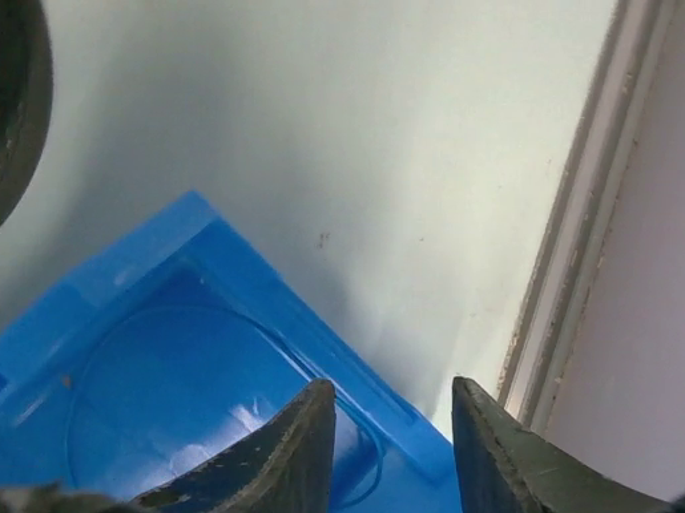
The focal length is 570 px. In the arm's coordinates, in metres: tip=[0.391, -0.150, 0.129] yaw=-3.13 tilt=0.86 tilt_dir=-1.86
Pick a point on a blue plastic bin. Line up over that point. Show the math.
Blue plastic bin: at (168, 346)
Going straight down, the gripper lands at: (335, 354)
Offset right in the image ≈ -0.060 m
Offset up in the image ≈ 0.000 m
Image right, in the arm's axes = (cos(yaw), sin(yaw)) = (cos(-3.13), sin(-3.13)) = (-1.000, -0.012)
Image up, in the arm's axes = (-sin(yaw), cos(yaw)) = (0.012, -1.000)
Move = offset right × image right + offset up × image up = -0.060 × (-1.000, -0.012) + 0.000 × (0.012, -1.000) = (0.060, 0.001) m
New position = tip + move = (0.391, -0.150) + (0.060, 0.001) = (0.451, -0.149) m
Distance to move = √(0.060² + 0.001²) = 0.060 m
Lined up to begin with (within 0.02 m)? 0.060 ≥ 0.02, so no
